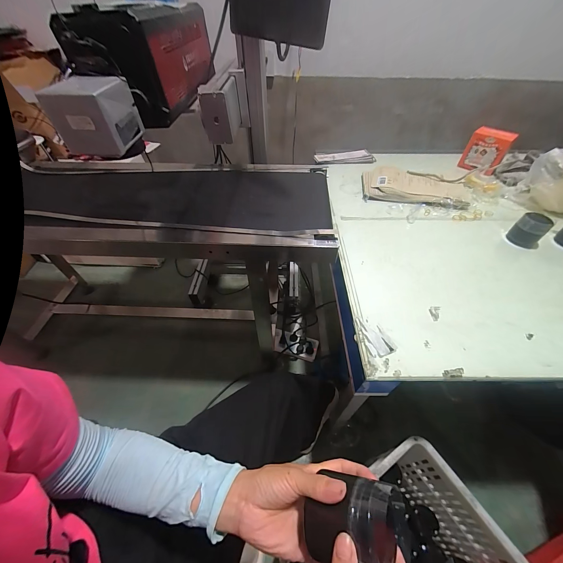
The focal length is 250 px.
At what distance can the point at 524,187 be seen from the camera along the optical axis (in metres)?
0.750

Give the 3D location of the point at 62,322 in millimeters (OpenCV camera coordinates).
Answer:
(-922, 172, 1041)

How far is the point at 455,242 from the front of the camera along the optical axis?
662 millimetres

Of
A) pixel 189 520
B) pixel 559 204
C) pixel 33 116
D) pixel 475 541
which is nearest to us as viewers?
pixel 189 520

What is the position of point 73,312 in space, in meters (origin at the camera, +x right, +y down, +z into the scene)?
(-0.897, 0.136, 1.067)

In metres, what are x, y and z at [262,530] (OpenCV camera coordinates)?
(-0.017, 0.231, 0.230)

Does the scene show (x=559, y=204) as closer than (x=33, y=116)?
Yes

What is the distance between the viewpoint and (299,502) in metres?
0.255

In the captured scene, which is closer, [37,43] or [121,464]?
[121,464]

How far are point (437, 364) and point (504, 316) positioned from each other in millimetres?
206

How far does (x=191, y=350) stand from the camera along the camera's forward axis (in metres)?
1.093

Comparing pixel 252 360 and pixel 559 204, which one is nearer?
pixel 559 204

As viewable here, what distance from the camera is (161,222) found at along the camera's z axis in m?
0.578

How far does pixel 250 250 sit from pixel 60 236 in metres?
0.430

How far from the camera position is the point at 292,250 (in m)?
0.551

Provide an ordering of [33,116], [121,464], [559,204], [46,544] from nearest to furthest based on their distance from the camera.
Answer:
[46,544], [121,464], [559,204], [33,116]

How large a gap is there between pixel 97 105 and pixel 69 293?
116.0 centimetres

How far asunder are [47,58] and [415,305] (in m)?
1.560

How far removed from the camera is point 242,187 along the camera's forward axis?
0.693 metres

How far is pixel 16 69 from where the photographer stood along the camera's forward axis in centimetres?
89.1

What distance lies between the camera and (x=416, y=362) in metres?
0.462

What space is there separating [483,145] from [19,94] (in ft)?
5.374

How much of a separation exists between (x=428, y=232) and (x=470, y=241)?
0.103m
